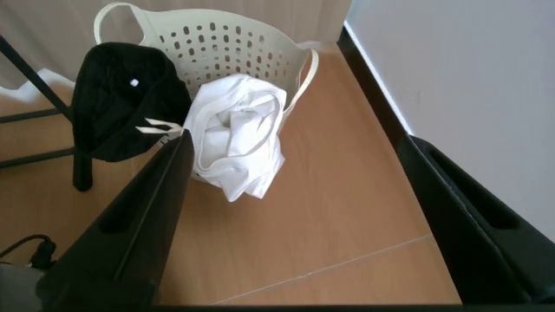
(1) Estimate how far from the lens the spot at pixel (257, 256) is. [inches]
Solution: 28.2 inches.
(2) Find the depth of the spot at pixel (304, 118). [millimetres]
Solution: 928 millimetres.
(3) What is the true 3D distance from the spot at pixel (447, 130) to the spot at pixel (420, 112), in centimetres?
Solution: 10.1 centimetres.
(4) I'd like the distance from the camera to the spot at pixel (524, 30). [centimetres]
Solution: 49.3 centimetres.
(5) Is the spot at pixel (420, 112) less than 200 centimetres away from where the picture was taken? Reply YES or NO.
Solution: YES.
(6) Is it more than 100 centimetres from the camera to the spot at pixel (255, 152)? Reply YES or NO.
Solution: NO.
